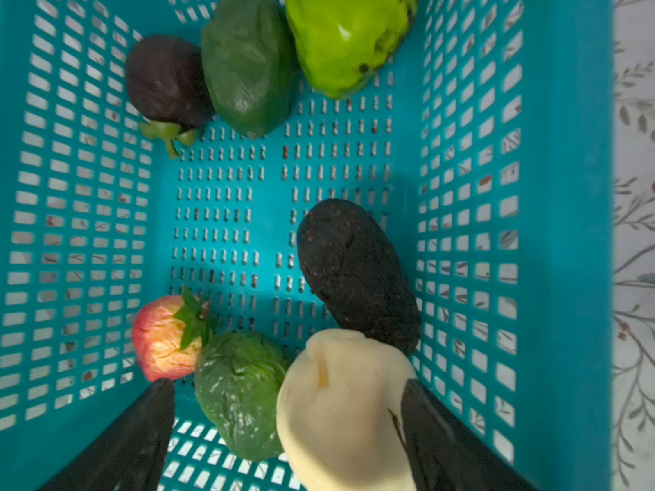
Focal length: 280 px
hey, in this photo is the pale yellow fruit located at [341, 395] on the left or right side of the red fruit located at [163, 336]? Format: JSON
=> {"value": "right"}
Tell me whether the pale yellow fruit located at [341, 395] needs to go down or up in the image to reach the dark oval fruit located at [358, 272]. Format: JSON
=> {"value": "up"}
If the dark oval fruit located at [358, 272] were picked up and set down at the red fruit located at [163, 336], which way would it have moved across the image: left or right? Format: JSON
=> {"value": "left"}
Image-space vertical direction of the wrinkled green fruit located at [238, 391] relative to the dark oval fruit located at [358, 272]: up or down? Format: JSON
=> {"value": "down"}
